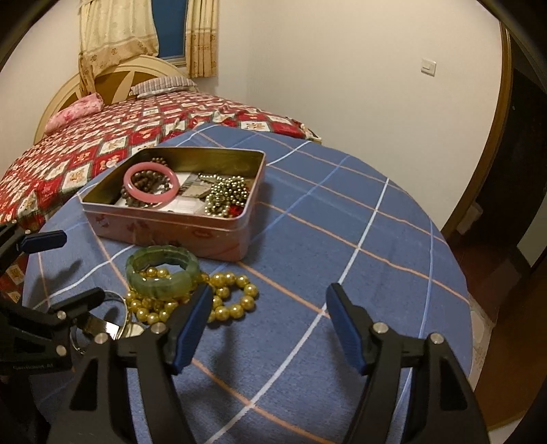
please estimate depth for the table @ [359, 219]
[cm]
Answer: 24.7 centimetres
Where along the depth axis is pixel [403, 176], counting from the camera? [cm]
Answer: 107.2 centimetres
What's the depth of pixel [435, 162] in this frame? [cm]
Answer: 84.7 centimetres
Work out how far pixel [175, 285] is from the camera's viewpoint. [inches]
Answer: 5.1 inches
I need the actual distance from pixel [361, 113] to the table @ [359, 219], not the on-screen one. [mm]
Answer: 1298 millimetres
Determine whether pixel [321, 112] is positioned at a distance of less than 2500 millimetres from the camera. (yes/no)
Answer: yes
